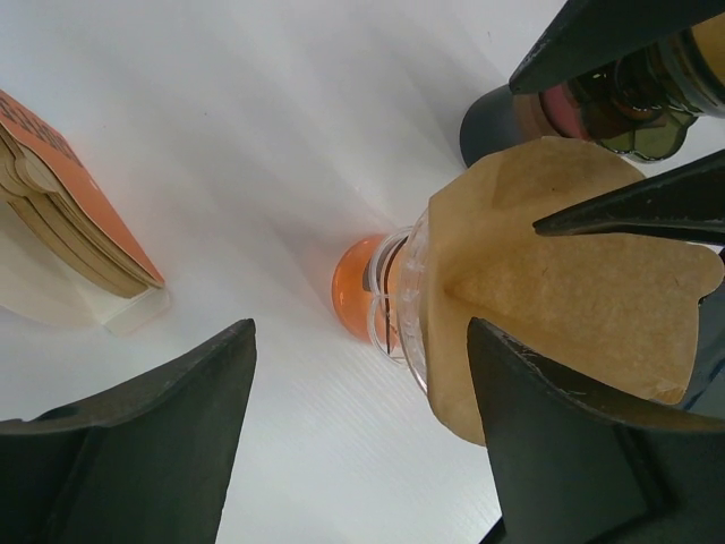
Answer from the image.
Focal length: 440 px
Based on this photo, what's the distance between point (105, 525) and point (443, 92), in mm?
387
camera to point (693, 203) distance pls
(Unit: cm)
10.9
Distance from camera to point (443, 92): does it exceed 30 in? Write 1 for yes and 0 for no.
0
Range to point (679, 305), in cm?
16.5
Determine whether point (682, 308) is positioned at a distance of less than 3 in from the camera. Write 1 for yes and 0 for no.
0
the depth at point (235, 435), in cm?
12.7
